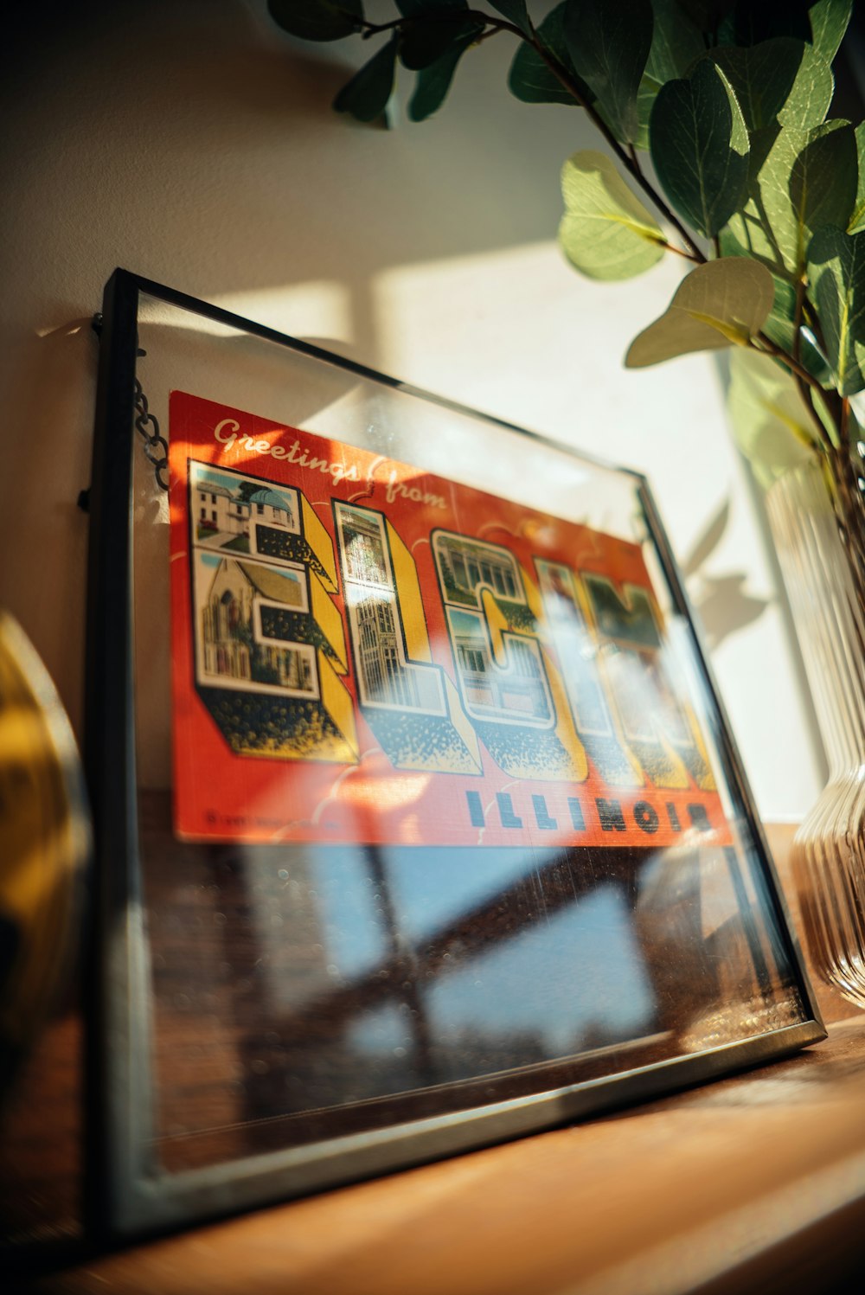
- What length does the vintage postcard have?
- 5.6 in
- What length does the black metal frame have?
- 6.4 in
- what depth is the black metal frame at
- 6.5 in
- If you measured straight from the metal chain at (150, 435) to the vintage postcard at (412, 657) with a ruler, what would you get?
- 3.0 in
